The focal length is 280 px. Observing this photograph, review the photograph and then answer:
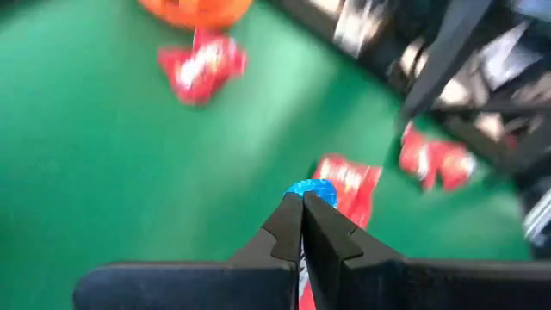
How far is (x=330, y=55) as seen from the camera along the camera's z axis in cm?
43.4

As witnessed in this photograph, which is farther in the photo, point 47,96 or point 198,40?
point 198,40

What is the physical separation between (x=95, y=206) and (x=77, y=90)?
10.3 centimetres

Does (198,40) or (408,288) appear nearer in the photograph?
(408,288)

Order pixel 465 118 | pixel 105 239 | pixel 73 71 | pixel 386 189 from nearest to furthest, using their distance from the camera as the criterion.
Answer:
pixel 105 239, pixel 73 71, pixel 386 189, pixel 465 118

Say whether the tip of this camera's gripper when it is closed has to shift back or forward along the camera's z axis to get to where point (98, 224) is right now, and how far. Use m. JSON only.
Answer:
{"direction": "forward", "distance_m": 0.088}

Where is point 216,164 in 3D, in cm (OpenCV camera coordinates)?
(-5.7, 0.6, 26.2)

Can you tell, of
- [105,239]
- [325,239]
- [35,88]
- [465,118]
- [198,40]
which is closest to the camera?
[325,239]

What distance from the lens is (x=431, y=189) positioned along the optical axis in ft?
1.301

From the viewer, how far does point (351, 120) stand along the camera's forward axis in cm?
38.4

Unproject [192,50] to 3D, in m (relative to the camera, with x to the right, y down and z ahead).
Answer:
(-0.092, -0.116, 0.300)

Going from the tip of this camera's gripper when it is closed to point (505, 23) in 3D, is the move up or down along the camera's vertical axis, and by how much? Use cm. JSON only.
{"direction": "up", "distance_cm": 9.1}

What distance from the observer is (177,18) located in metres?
0.296

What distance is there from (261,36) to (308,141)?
0.538 feet

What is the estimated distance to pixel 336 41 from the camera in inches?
16.99

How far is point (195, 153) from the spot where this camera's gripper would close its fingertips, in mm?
171

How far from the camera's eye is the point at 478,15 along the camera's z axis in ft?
0.398

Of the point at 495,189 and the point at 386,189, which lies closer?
the point at 386,189

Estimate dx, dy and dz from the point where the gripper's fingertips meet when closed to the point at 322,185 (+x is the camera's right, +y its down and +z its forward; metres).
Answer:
(0.009, -0.007, 0.010)

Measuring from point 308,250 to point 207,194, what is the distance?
17.3cm

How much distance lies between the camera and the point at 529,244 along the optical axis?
45.2cm

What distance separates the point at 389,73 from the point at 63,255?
0.468m

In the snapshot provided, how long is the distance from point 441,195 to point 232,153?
0.313 meters

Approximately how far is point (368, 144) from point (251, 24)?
0.227m

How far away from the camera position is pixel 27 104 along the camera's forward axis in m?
0.211

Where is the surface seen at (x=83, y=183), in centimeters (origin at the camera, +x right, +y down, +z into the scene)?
(-14.4, 2.0, 20.5)

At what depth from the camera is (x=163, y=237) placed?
21.3cm
